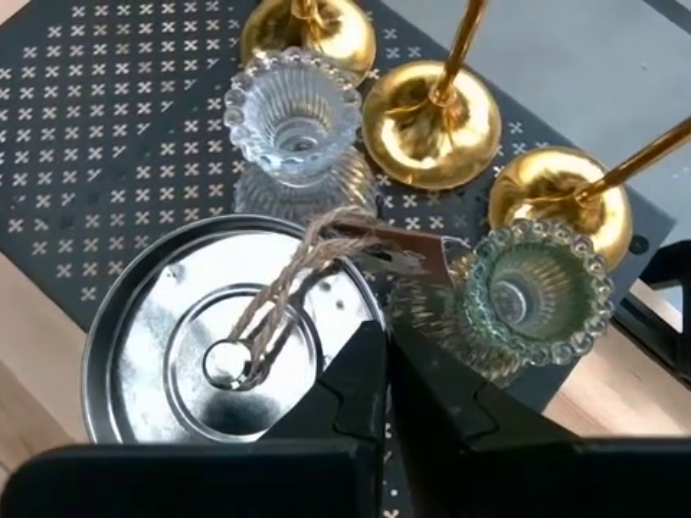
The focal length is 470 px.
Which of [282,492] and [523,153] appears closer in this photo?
[282,492]

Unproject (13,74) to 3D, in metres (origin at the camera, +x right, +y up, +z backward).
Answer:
(-0.164, 0.091, -0.230)

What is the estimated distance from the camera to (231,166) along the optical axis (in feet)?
0.727

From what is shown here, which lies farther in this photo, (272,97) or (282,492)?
(272,97)

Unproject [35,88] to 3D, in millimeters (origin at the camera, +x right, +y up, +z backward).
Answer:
(-152, 84, -228)

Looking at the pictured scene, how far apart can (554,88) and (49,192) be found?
1430mm

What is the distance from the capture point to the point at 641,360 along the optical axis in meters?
0.338

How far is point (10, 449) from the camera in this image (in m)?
0.317

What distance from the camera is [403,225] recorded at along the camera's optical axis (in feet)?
0.713

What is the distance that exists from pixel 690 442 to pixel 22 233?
0.249m

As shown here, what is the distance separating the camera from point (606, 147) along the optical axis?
1.304 metres

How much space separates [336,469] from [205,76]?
234 mm

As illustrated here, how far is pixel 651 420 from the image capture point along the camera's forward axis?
1.077ft

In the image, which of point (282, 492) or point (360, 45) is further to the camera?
point (360, 45)

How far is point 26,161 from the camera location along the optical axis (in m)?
0.220

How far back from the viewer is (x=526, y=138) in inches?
9.06

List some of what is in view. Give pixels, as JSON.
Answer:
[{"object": "paper tag", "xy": [405, 256]}, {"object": "silver candle tin", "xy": [218, 361]}]

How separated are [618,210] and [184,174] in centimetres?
20.0
